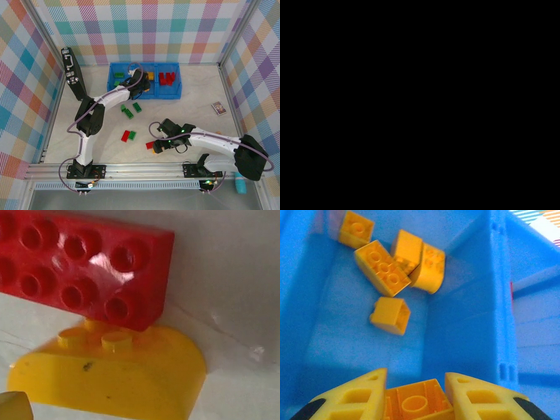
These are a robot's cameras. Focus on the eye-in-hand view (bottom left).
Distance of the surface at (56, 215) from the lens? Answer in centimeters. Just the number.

10.9

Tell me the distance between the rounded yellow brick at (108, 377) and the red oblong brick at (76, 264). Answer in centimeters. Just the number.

3.7

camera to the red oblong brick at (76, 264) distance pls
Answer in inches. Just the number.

4.3

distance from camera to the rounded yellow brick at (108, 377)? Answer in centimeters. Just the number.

10.4

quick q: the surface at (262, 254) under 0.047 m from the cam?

no

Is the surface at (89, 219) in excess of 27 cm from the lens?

no

